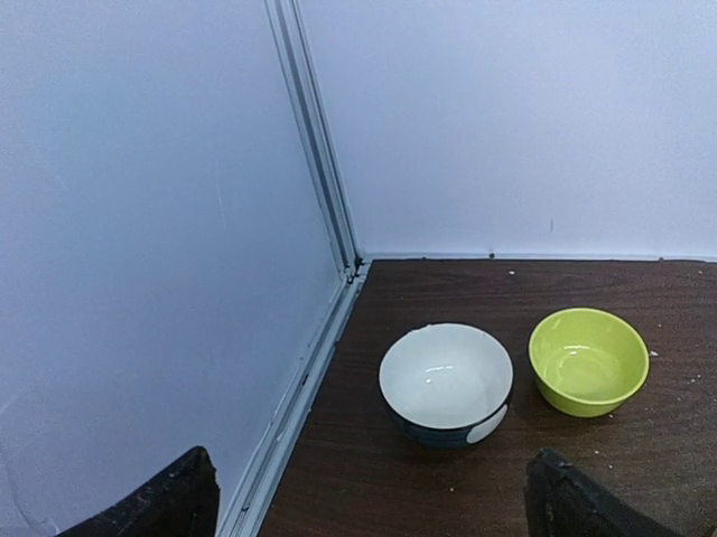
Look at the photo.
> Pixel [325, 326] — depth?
523 mm
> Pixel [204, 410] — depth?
304 mm
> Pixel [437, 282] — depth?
496 mm
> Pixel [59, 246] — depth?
178 mm
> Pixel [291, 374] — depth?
459 mm
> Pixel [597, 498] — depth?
62 mm
